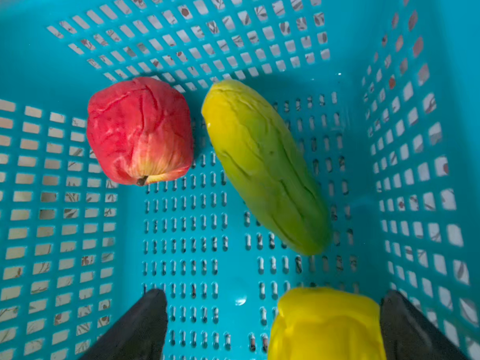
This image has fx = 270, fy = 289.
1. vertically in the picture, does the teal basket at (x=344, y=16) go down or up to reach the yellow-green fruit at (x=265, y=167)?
Down.
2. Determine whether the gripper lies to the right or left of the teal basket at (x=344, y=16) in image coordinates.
Left.
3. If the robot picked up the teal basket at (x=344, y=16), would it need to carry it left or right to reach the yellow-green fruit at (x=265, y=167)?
Left.
